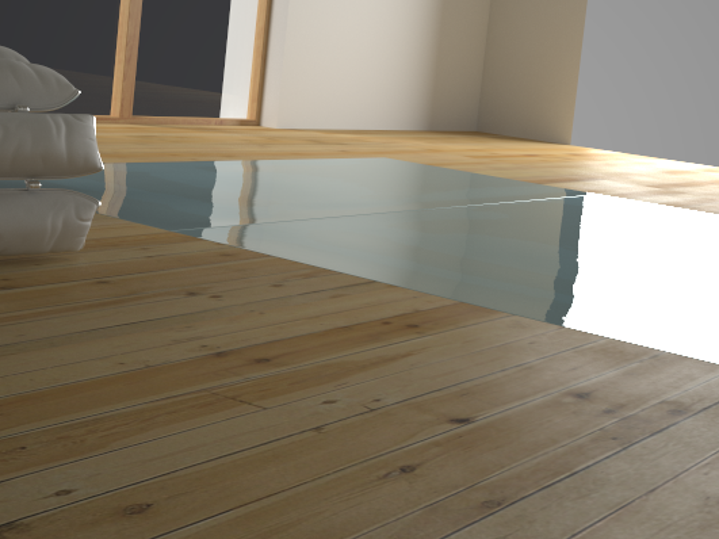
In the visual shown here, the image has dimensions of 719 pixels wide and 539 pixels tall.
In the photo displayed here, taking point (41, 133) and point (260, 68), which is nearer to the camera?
point (41, 133)

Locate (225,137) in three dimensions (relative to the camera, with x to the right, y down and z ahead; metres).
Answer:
(-0.64, -0.63, 5.74)

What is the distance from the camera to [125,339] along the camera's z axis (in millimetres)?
1954

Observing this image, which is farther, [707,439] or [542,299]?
[542,299]

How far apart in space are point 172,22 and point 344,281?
12.4 feet

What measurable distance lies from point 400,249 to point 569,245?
2.01 ft

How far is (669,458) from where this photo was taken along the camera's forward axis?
1622 mm

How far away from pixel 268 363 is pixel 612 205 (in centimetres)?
292

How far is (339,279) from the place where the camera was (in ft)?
8.54

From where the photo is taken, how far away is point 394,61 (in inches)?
290

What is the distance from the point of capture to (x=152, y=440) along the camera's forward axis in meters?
1.50

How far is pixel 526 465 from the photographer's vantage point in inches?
60.7

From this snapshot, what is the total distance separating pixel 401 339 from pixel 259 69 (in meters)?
4.68

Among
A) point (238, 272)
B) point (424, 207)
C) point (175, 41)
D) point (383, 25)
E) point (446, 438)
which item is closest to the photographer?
point (446, 438)

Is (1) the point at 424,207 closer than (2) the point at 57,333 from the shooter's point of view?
No

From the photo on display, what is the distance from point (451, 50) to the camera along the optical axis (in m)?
7.84

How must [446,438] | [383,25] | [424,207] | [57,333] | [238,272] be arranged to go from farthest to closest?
[383,25], [424,207], [238,272], [57,333], [446,438]

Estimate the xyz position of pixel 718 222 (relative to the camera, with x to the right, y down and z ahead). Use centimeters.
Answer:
(132, -17, 435)

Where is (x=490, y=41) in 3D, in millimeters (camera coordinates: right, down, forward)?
(904, -1569, 8137)

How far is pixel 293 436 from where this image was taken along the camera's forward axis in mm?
1567

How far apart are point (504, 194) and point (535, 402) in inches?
110

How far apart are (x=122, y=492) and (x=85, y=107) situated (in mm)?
4618

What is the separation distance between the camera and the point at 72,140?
243 cm
